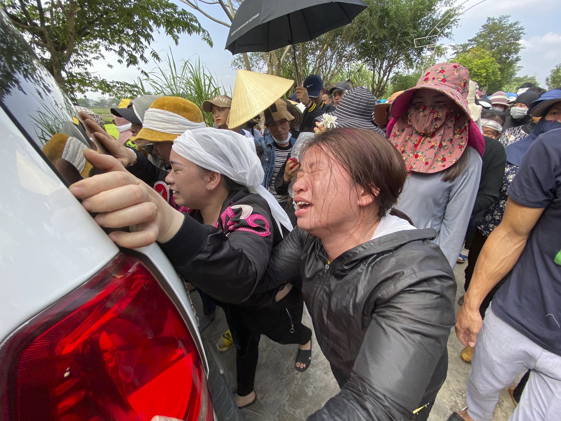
Question: Tell me the distance between the pink floral bucket hat at (458,94) and the yellow bucket hat at (169,119). Answer in millimetres.
Answer: around 1115 mm

Question: Estimate how far the conical straw hat at (254,95) lies from the black trousers at (267,325) in the physical scene. Answer in millimetres.
Answer: around 1215 mm

Question: Looking at this photo, is the pink floral face mask at (428,117) farther from the camera than the conical straw hat at (254,95)? Yes or no?
Answer: no

Question: From this vantage point, how far off is the pink floral bucket hat at (458,94)? Answer in millimetres.
Answer: around 1172 mm

Question: Assess if the point at (248,216) is at a larger distance from the camera than the yellow bucket hat at (169,119). Yes or no?
Answer: no

Question: If you measured straight from the pink floral face mask at (428,117) to the point at (420,319) with a ruler, what would you get? Answer in millimetres.
Answer: around 904 mm

Question: The black trousers at (267,325) and the point at (420,319): which is further from the camera?
Answer: the black trousers at (267,325)

